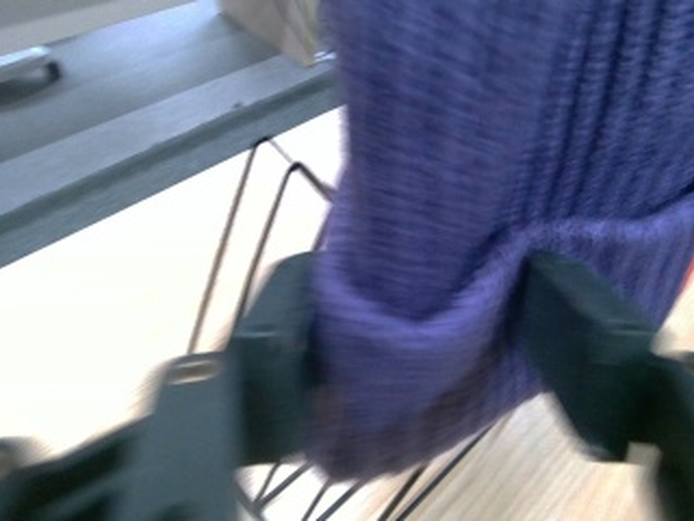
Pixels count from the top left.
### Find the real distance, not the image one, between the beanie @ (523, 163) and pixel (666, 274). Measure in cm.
4.2

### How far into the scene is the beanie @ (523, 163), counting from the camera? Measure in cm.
9.7

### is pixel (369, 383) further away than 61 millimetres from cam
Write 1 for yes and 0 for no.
1

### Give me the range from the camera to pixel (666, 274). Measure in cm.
10.1

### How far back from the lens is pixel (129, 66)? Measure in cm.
167.6

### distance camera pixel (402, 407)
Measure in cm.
10.7

